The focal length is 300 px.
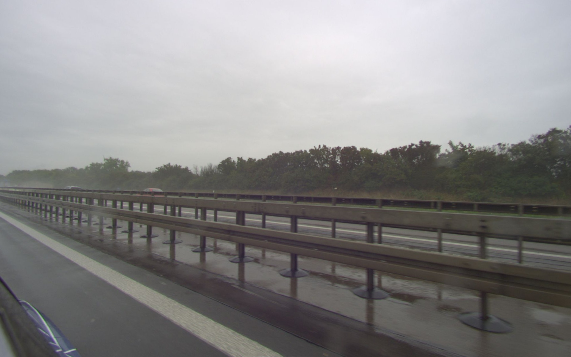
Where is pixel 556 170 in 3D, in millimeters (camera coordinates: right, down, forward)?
(20722, -509, 22345)

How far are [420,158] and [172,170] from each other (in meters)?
45.9

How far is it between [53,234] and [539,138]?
101 ft

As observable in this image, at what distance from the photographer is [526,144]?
77.3 feet

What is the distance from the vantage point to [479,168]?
2511 cm

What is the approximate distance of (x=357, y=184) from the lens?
102 ft

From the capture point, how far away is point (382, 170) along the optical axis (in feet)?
96.5

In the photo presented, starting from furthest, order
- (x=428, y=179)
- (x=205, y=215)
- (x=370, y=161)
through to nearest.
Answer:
(x=370, y=161), (x=428, y=179), (x=205, y=215)

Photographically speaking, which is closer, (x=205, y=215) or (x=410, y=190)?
(x=205, y=215)

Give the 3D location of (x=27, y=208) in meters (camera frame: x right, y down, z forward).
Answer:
(-16.71, 1.99, 19.55)

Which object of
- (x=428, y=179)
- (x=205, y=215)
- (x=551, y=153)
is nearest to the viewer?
(x=205, y=215)

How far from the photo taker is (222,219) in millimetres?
13744

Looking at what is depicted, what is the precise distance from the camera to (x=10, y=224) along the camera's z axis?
11572 millimetres

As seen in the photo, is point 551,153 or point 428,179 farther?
point 428,179

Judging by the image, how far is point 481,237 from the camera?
309cm

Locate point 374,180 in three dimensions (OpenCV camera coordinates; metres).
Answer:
(9.45, 0.30, 30.08)

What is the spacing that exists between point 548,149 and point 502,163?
3.08m

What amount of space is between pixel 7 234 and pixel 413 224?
10.8 meters

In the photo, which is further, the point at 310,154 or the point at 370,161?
the point at 310,154

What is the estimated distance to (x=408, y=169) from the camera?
91.9ft

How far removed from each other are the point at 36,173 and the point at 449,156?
30.9 m

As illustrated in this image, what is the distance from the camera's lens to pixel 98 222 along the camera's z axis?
36.6ft

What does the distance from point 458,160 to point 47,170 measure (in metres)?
30.8
